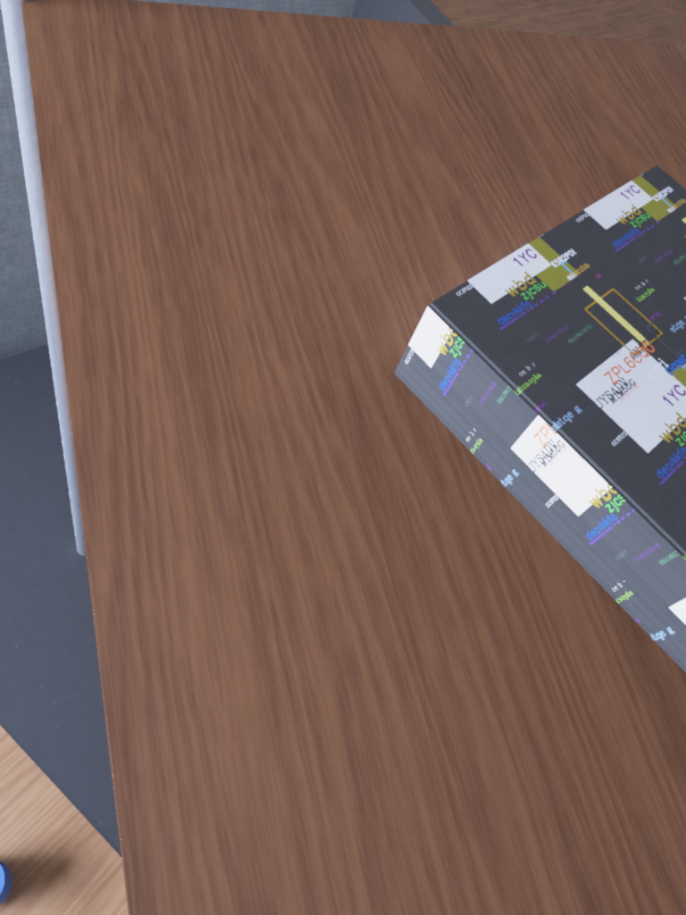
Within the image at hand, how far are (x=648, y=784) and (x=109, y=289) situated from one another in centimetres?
19.3

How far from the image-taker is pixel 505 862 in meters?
0.170

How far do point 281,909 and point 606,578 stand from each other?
0.376 feet

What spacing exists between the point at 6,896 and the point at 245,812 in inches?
20.53

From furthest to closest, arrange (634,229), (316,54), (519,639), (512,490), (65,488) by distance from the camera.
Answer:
(65,488), (316,54), (634,229), (512,490), (519,639)

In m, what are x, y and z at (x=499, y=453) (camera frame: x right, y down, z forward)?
(0.044, -0.001, 0.214)

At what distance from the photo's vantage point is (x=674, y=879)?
0.582 ft

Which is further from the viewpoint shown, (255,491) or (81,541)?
(81,541)

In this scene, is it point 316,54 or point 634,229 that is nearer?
point 634,229

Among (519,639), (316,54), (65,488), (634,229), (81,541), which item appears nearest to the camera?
(519,639)

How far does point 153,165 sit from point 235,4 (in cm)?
44.8

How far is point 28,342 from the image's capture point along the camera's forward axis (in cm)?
80.1

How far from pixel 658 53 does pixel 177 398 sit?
0.997ft

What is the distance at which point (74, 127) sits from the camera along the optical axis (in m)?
0.250

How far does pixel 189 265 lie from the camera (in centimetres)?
23.3

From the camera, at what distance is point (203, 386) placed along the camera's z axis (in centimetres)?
21.3

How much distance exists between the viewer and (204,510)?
0.638 feet

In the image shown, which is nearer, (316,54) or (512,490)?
(512,490)

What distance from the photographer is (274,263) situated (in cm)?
24.1

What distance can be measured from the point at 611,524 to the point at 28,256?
652mm

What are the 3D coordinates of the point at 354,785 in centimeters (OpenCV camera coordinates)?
(0.2, 7.3, 17.1)

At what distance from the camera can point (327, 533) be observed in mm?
200

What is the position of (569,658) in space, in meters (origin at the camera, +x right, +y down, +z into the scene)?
(0.058, 0.052, 0.198)
